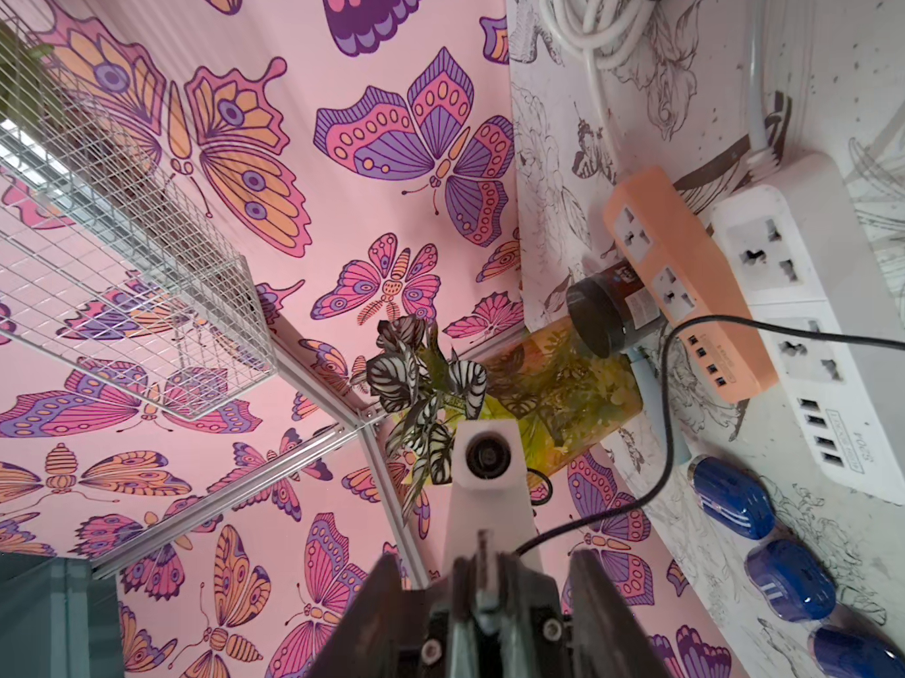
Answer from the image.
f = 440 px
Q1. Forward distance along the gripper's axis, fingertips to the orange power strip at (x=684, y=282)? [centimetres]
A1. In the gripper's forward direction, the gap from the tips to the orange power strip at (x=684, y=282) measures 21.2 centimetres.

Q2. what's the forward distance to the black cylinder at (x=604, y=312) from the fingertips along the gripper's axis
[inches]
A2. The forward distance from the fingertips along the tool axis to the black cylinder at (x=604, y=312) is 10.8 inches.

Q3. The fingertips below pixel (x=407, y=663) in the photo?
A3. No.

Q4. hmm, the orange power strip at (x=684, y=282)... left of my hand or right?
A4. Measured against the claw, the orange power strip at (x=684, y=282) lies right.

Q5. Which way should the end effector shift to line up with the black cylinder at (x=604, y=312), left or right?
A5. The side of the gripper that the black cylinder at (x=604, y=312) is on is the right.

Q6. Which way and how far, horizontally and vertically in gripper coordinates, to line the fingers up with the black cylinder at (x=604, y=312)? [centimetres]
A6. Aligning the claw with the black cylinder at (x=604, y=312) in the end effector's frame takes 9.8 centimetres right and 6.8 centimetres down.

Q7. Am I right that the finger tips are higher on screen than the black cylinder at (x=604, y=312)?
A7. No.

